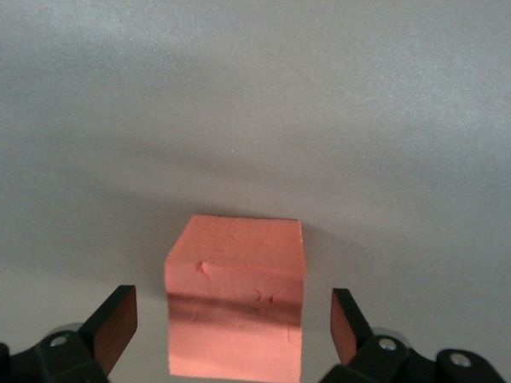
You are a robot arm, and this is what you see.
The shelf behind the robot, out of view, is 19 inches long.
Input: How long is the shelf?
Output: The shelf is 19 inches long.
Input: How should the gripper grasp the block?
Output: Gently, by its opposite sides.
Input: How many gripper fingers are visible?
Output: There are two gripper fingers visible.
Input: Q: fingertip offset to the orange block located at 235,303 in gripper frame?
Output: right: 0.2 centimetres, up: 1.4 centimetres, back: 2.5 centimetres
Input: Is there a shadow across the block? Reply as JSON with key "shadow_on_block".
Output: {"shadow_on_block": true}
